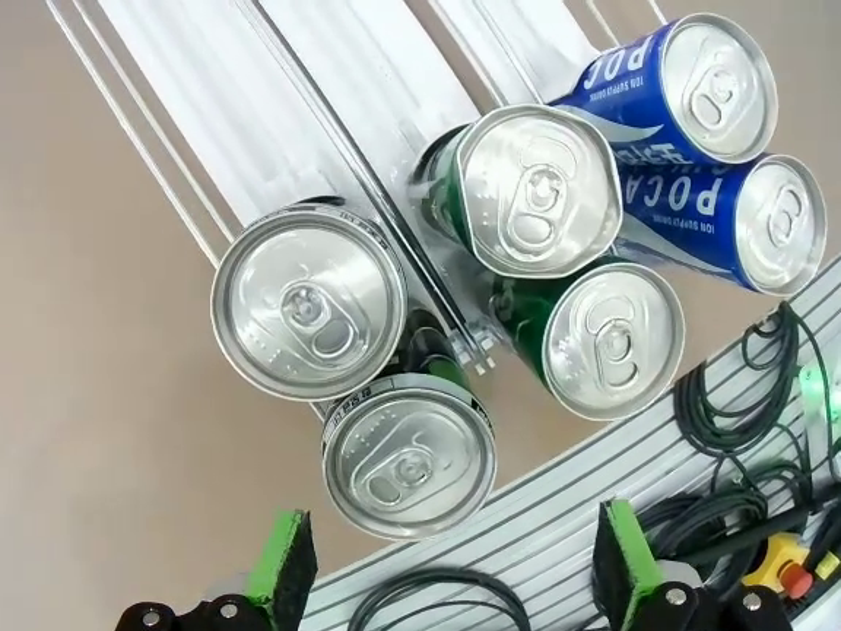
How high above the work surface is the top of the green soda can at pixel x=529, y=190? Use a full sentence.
Measured up from the work surface, the highest point of the green soda can at pixel x=529, y=190 is at 13.8 centimetres.

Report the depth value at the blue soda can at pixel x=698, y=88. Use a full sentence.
The photo places the blue soda can at pixel x=698, y=88 at a depth of 12.8 centimetres.

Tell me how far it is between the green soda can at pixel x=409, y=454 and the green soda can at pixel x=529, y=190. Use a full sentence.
The actual distance between the green soda can at pixel x=409, y=454 and the green soda can at pixel x=529, y=190 is close to 8.4 centimetres.

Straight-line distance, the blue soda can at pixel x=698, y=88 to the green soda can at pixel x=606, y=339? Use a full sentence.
A straight line from the blue soda can at pixel x=698, y=88 to the green soda can at pixel x=606, y=339 would be 8.8 centimetres long.

